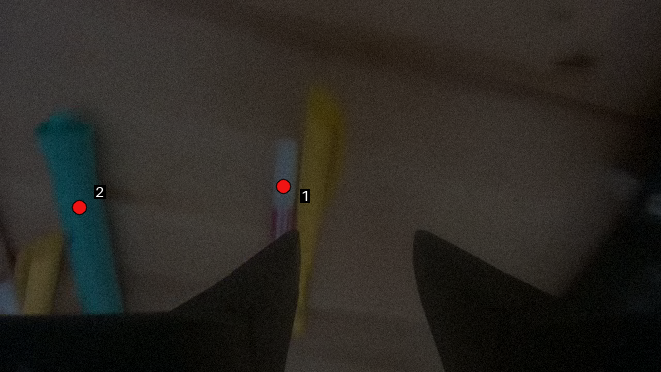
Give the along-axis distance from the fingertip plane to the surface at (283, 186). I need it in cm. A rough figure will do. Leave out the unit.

4

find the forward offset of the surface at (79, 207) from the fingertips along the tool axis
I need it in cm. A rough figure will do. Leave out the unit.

3

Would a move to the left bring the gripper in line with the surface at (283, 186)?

yes

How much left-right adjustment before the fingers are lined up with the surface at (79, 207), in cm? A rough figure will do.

left by 11

